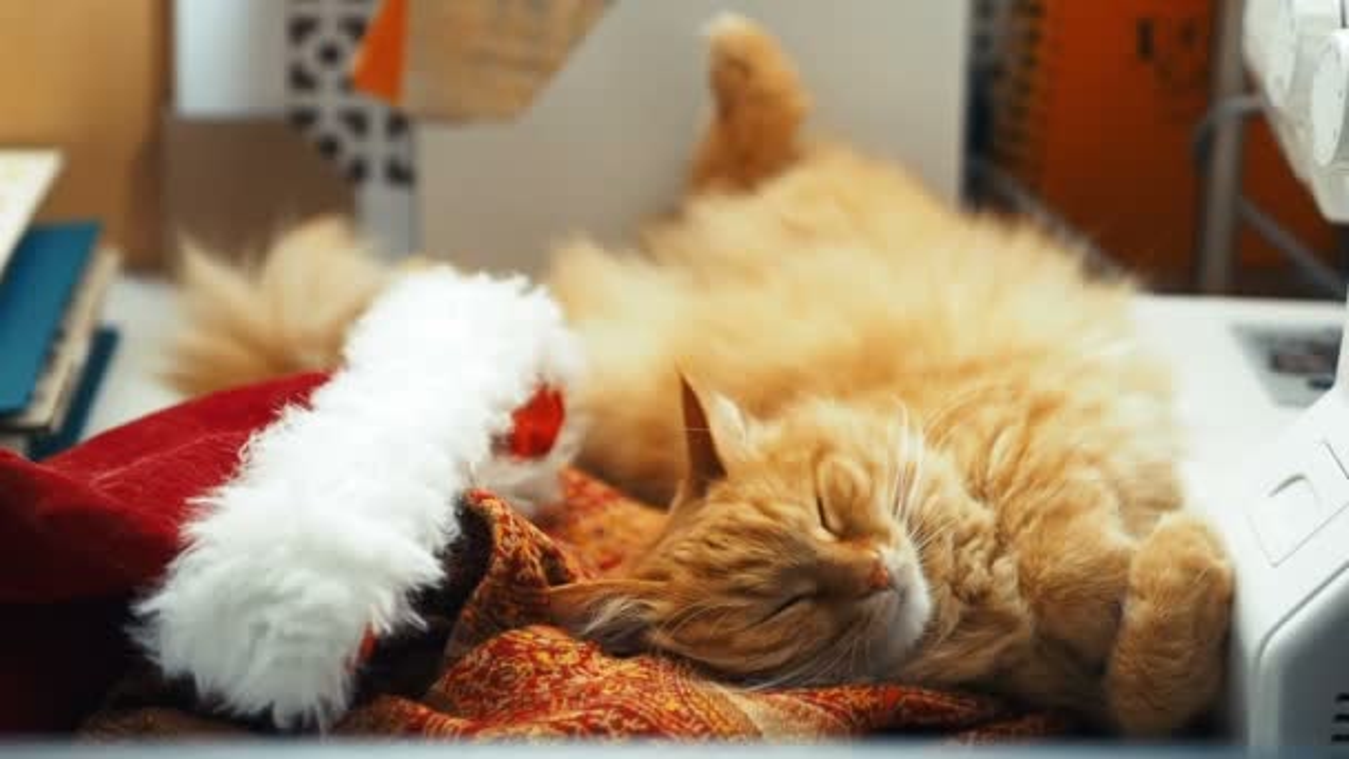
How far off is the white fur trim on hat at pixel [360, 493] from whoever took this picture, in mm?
1187 mm
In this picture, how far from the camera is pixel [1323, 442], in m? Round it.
1.23 m
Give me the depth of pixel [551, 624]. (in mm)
1271 mm
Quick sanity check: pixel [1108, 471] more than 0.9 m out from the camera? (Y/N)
Y
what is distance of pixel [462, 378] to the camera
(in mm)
1330 mm
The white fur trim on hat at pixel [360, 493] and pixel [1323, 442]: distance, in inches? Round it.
19 in
